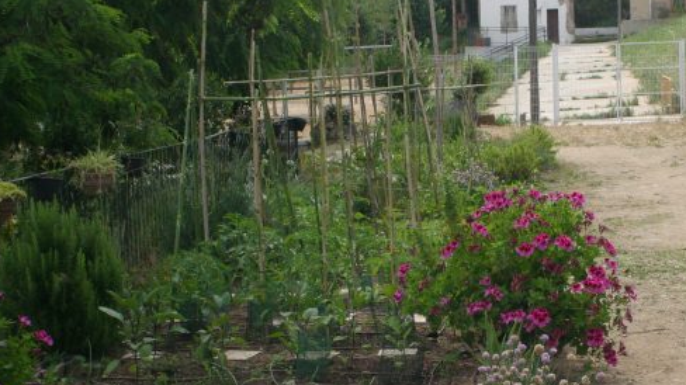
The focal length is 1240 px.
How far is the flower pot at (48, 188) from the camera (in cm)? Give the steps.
Opposite edges: (27, 188), (63, 188)
Real span: about 24.3 cm
Span in pixels = 63 - 27 = 36 px
Depth = focal length * real span / span in pixels = 1240 * 24.3 / 36 = 837.0 cm
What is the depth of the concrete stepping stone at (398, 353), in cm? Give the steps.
Opposite edges: (378, 354), (418, 353)
Real span: about 21.5 cm
Span in pixels = sqrt((418 - 378)^2 + (354 - 353)^2) = 40 px
Depth = focal length * real span / span in pixels = 1240 * 21.5 / 40 = 666.5 cm
